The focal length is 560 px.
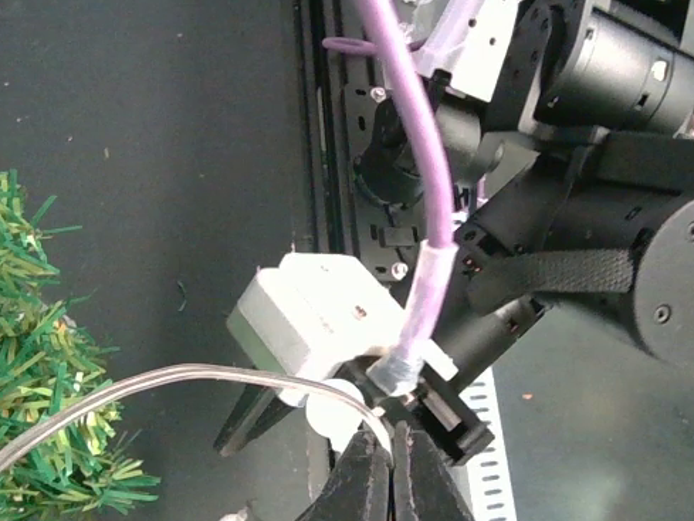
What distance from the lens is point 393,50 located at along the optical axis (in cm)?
12.4

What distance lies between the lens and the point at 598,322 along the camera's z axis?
0.601 ft

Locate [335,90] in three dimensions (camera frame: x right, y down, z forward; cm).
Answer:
(-1.0, -16.1, 53.2)

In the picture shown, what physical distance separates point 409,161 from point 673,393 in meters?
0.387

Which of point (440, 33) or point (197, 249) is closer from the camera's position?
point (440, 33)

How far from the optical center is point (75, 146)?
1.437 feet

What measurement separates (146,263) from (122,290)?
2.6cm

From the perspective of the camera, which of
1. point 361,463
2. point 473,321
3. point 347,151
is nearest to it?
point 361,463

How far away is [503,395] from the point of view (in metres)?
0.482

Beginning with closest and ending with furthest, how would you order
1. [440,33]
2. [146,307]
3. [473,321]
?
[473,321] < [440,33] < [146,307]

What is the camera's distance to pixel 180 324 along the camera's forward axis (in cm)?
41.8

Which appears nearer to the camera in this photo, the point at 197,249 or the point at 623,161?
the point at 623,161

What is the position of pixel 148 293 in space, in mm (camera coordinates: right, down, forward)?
(-144, 24, 417)

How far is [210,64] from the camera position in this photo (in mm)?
505

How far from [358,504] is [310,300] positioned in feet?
0.359

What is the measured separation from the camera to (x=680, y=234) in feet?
0.517

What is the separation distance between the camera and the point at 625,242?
167 mm

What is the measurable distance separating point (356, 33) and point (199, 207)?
25.3cm

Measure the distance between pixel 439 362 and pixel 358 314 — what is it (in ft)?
0.200

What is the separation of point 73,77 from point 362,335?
0.397m

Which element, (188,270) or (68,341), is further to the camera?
(188,270)

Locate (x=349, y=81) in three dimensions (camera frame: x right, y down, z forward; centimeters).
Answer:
(0.3, -17.2, 54.1)

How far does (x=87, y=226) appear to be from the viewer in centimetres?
42.0
